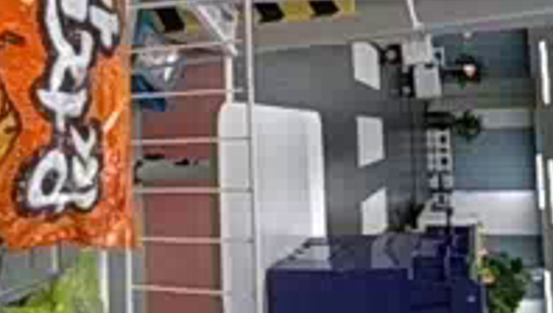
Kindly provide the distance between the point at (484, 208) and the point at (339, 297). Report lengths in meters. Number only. 8.35
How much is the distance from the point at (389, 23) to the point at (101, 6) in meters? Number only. 2.03
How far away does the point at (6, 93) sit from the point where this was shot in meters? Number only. 0.20
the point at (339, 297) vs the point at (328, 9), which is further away point at (328, 9)
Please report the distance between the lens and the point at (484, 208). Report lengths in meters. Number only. 8.80
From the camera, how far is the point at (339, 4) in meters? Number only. 1.88
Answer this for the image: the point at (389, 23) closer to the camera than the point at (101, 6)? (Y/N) N.
